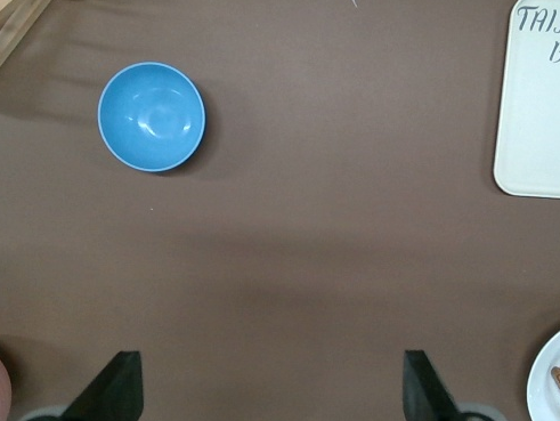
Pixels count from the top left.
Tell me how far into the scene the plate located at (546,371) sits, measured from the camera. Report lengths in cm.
Approximately 59.5 cm.
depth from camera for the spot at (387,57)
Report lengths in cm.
Roughly 56.9 cm.
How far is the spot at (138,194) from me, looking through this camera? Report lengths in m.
That's 0.620 m.
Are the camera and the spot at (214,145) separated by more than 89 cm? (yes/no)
No.
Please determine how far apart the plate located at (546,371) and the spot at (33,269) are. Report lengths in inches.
Roughly 28.8 in.
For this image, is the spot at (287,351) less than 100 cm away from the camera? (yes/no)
Yes.
